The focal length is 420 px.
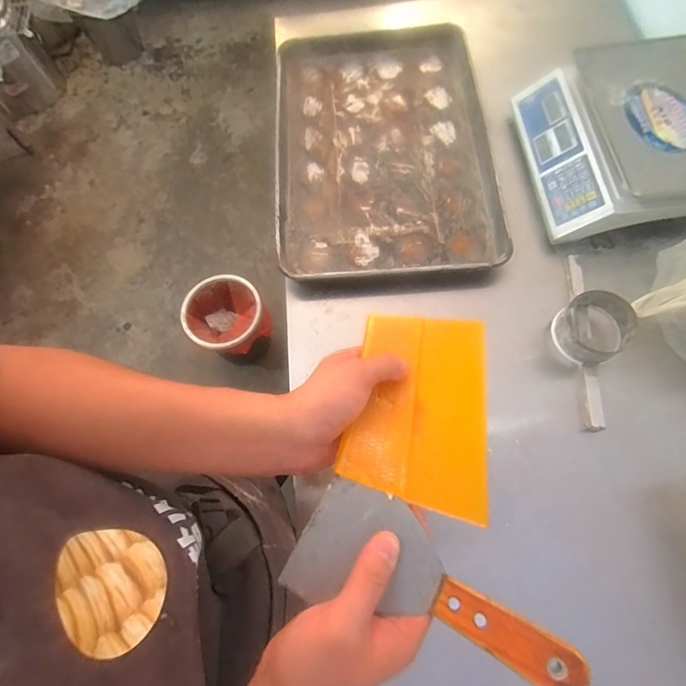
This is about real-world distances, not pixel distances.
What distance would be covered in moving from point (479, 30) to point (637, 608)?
119.0cm

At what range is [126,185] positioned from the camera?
193.6cm

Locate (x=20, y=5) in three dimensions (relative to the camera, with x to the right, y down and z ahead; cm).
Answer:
(-146.1, -152.8, 189.2)

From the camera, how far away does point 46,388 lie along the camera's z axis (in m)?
0.33

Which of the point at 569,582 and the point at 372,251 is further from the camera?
the point at 372,251

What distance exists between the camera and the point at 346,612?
25.2 centimetres

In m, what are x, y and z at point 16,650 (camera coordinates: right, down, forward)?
(-0.163, 0.153, 0.208)

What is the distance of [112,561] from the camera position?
291 mm

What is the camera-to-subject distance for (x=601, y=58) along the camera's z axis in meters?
0.74

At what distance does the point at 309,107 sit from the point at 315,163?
0.463ft

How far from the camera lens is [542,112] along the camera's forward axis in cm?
78.0

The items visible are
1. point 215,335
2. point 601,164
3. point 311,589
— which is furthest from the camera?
point 215,335

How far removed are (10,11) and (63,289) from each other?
1331 mm

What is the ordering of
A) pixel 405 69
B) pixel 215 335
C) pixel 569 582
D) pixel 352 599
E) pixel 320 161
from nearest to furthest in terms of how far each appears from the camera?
pixel 352 599, pixel 569 582, pixel 320 161, pixel 405 69, pixel 215 335

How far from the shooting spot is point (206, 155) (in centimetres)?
195.3

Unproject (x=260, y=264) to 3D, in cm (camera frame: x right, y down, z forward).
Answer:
(-33.5, -32.1, 170.7)

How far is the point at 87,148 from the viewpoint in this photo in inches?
77.55

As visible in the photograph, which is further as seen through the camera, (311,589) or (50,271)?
(50,271)

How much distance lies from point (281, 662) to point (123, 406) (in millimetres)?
209

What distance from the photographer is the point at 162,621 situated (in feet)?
0.91

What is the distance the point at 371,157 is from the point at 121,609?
821 millimetres

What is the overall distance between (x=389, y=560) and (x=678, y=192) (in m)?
0.73

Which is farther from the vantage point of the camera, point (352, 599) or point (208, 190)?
point (208, 190)
